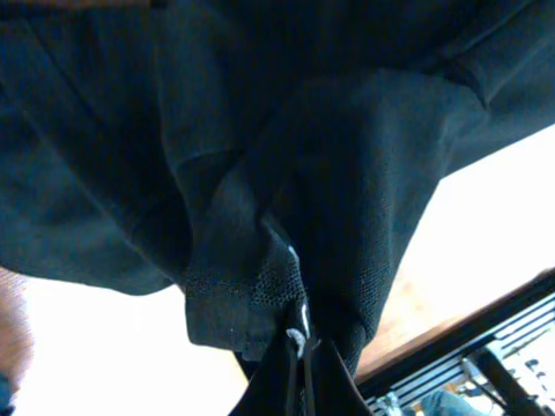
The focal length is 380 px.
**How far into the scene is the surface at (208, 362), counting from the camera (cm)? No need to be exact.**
About 33 centimetres from the camera.

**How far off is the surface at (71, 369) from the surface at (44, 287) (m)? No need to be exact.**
Best guess: 0.08 metres.

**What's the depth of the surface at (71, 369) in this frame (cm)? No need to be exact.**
It's 29 centimetres away.

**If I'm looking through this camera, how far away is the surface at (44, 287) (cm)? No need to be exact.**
25 centimetres.

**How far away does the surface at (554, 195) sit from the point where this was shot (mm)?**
Estimated at 328 millimetres.

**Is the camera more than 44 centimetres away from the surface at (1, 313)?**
No

